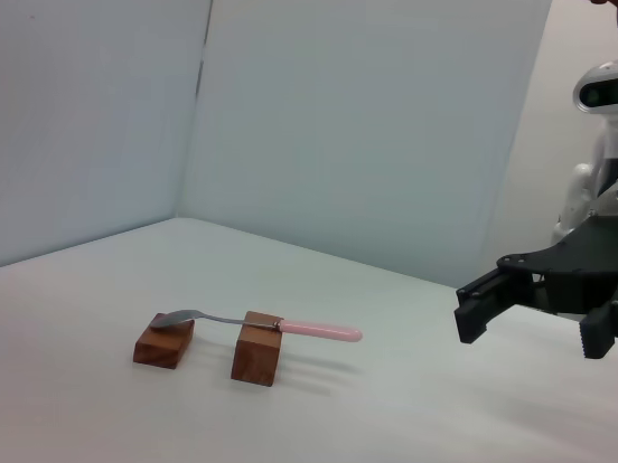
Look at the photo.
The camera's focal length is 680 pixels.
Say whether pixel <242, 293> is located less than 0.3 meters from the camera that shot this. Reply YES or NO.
NO.
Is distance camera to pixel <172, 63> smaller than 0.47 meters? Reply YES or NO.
NO.
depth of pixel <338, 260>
Roughly 0.840 meters.
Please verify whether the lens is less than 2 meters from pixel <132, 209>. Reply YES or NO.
YES.
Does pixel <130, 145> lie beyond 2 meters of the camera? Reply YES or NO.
NO.
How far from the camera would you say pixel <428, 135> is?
Roughly 0.831 meters.
